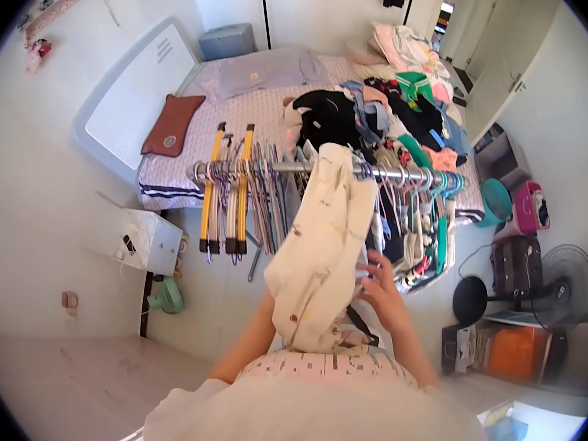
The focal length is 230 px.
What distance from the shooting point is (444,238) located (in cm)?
53.8

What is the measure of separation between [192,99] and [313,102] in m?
0.787

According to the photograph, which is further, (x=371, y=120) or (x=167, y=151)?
(x=167, y=151)

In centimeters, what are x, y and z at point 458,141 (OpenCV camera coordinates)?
(92.0, -44.6, 96.1)

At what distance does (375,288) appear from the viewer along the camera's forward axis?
33.7cm

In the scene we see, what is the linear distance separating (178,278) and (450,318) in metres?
1.792

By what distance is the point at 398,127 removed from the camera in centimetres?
91.6

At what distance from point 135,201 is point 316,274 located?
4.008 feet

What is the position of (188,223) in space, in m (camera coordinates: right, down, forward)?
(-0.686, 0.020, 1.358)

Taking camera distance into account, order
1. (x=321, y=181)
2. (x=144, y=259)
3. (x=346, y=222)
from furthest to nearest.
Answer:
1. (x=144, y=259)
2. (x=321, y=181)
3. (x=346, y=222)

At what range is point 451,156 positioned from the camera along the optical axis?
2.980 feet

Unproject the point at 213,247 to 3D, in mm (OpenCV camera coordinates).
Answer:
(-218, 72, 582)

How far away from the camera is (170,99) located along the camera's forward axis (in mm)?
1135

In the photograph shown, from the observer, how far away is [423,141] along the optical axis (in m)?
0.958

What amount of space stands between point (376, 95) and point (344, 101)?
0.163 meters

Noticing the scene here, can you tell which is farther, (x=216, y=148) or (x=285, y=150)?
(x=285, y=150)

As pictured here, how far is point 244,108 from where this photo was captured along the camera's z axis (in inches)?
45.15

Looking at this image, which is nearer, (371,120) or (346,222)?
(346,222)

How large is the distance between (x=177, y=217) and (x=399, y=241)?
1459 millimetres

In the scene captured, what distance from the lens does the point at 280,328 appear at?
1.007 feet

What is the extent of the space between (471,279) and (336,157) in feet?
4.890

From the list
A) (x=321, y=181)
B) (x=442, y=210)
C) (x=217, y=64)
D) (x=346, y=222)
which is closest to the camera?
(x=346, y=222)

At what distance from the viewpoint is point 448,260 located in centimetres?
55.6
